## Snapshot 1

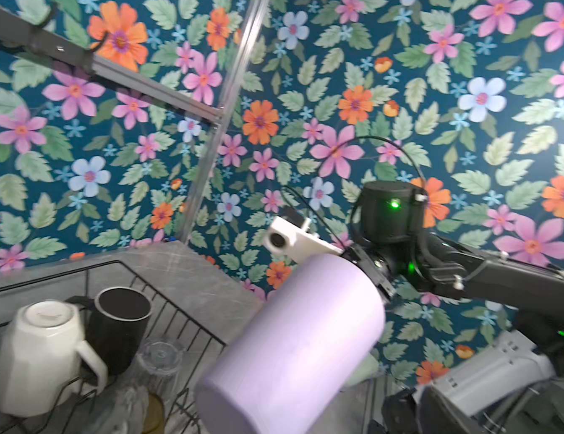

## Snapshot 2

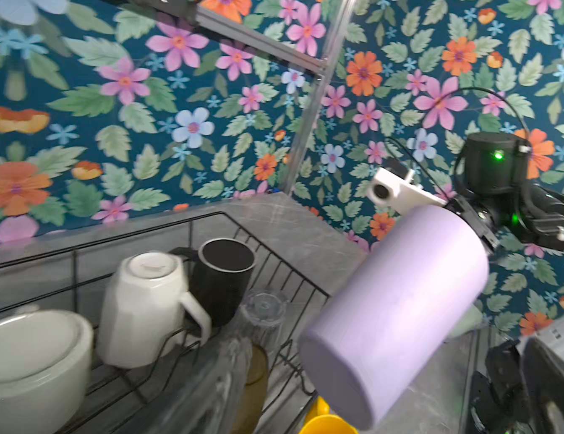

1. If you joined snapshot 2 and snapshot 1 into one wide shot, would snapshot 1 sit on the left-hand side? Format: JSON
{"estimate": "no"}
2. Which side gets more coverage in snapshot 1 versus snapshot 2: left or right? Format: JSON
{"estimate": "right"}
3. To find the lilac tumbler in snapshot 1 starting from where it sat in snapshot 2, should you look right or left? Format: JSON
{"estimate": "left"}
